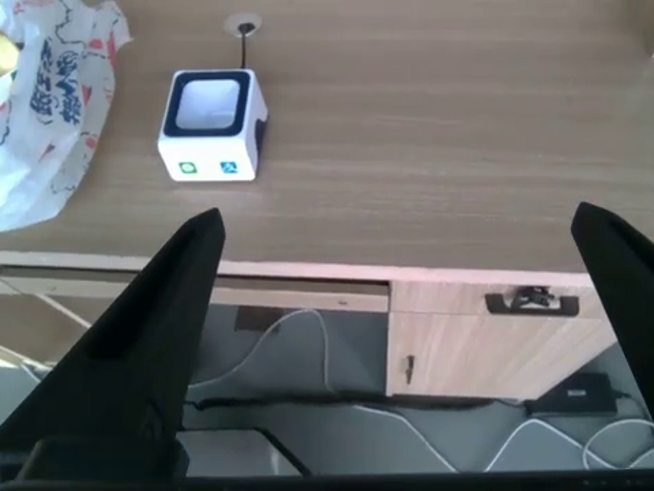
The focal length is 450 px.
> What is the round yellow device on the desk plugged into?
The device on the desk is boxy and mostly white, not round and yellow, and its cable runs into a hole in the desk.
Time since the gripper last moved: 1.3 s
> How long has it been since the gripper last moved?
It has been 1.3 seconds since the gripper last moved.
> what is distance of the surface at (409, 371) to the camera
77.4 cm.
> Distance, the surface at (232, 165) to the scanner at (210, 123)?
4.9 cm.
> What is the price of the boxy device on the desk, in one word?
Unknown
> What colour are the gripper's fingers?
Black
> From where this photo was taken, how far away is the scanner at (210, 123)?
47.6 cm.
